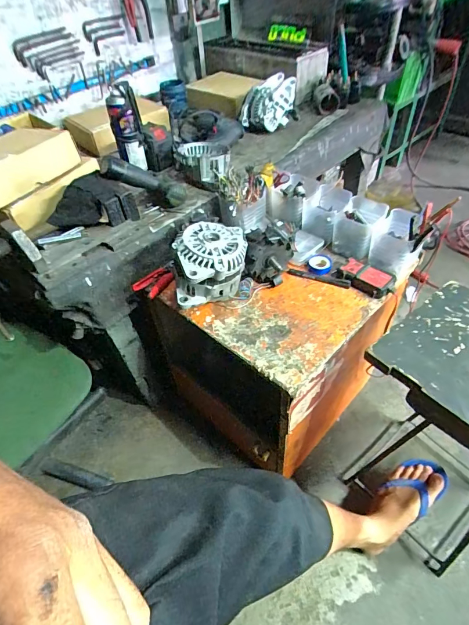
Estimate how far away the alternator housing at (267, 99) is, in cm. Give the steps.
Endpoints: (271, 75), (271, 133)
Real span: about 17.8 cm
Apparent span = 133 - 75 = 58 px
Focal length: about 360 px
Distance from the camera = focal length * real span / apparent span = 360 * 17.8 / 58 = 110.5 cm
